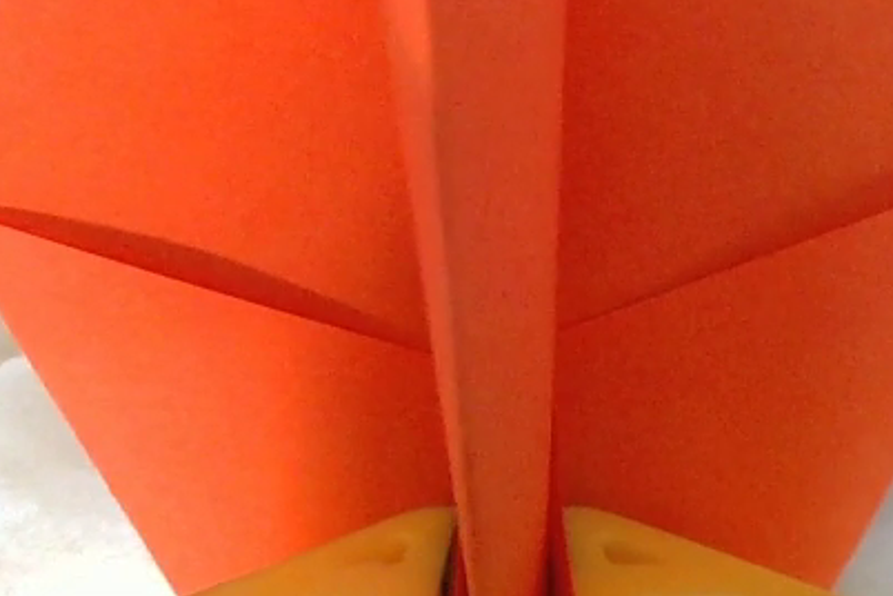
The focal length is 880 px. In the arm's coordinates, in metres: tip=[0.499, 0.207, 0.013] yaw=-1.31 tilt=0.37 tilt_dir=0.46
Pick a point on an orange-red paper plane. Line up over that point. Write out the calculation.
Orange-red paper plane: at (747, 121)
Spot straight below the gripper: (508, 549)
Error right in the picture ~ 0.022 m
Error up in the picture ~ 0.045 m
Picture right, in the arm's axes = (cos(yaw), sin(yaw)) = (cos(-1.31), sin(-1.31)) = (0.258, -0.966)
Picture up, in the arm's axes = (-sin(yaw), cos(yaw)) = (0.966, 0.258)
Move = error right * picture right + error up * picture up = 0.022 * (0.258, -0.966) + 0.045 * (0.966, 0.258) = (0.049, -0.010) m
Goal = tip + move = (0.499, 0.207) + (0.049, -0.010) = (0.548, 0.197) m
Distance to move = sqrt(0.049**2 + (-0.010)**2) = 0.050 m
Lined up already (within 0.02 m)? 0.050 >= 0.02, so no
